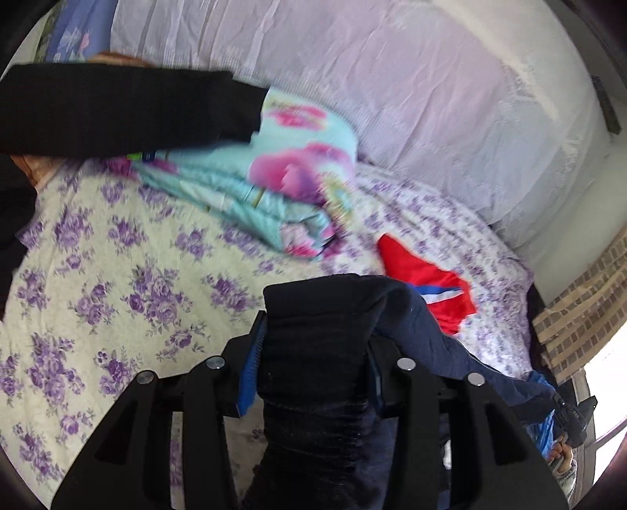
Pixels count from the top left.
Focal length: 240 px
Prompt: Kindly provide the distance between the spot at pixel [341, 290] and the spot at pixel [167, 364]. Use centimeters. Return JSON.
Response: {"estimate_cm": 18.3}

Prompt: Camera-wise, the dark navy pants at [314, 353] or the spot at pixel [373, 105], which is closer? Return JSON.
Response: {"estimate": "dark navy pants at [314, 353]"}

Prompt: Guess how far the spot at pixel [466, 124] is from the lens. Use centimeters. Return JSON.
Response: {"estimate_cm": 52.3}

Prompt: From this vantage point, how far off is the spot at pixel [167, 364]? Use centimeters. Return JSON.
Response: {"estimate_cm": 17.9}

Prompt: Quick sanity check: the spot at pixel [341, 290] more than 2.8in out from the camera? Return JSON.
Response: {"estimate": true}

